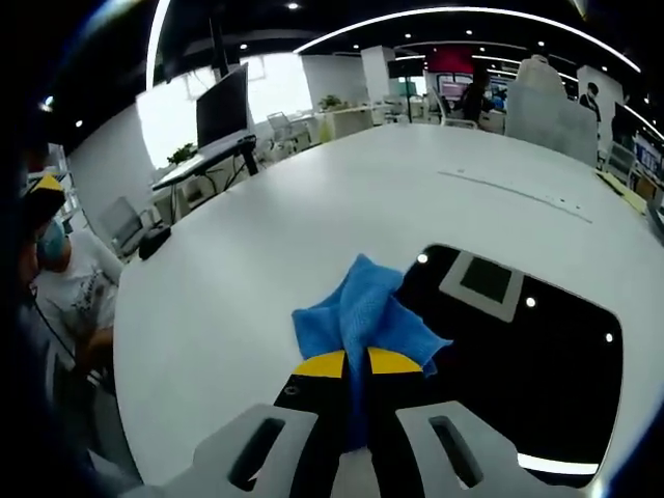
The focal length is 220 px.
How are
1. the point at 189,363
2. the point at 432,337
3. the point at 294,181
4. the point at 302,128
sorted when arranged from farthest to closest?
the point at 302,128
the point at 294,181
the point at 189,363
the point at 432,337

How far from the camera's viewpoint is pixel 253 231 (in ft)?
0.93

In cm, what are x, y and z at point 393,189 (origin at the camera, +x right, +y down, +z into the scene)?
(7.0, -9.8, 31.0)

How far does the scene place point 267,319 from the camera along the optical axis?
168 mm

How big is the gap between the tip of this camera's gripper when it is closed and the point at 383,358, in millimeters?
35

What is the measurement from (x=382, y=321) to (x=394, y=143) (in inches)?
22.13

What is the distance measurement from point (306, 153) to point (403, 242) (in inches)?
21.42

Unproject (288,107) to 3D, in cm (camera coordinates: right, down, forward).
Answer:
(-131.3, -336.6, 403.4)

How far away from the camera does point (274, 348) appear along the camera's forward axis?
0.15 metres

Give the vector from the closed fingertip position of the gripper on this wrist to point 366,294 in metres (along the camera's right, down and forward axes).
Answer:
(0.001, -0.032, 0.004)

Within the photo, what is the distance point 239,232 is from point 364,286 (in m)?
0.24

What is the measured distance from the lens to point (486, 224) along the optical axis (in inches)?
8.32

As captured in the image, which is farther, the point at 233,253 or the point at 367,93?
the point at 367,93

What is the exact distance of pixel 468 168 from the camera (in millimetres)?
344

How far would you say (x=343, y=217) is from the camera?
0.27m

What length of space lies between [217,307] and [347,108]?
13.520 ft

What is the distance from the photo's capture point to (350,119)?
127.58 inches

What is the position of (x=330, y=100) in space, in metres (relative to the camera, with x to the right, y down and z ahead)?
(-0.294, -2.816, 3.246)

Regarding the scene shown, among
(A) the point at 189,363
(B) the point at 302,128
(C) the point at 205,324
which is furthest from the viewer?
(B) the point at 302,128

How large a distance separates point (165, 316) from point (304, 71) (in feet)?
19.07

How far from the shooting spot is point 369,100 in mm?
4817

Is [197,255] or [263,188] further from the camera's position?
[263,188]

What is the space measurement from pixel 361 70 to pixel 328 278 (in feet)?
23.13

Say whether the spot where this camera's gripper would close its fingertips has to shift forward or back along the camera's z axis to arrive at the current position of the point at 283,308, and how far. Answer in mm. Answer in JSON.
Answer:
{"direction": "forward", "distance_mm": 46}

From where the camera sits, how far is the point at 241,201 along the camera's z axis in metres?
0.39

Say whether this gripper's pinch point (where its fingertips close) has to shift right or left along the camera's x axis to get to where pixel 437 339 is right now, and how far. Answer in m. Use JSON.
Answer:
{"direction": "right", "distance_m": 0.042}

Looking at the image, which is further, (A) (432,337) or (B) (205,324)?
(B) (205,324)
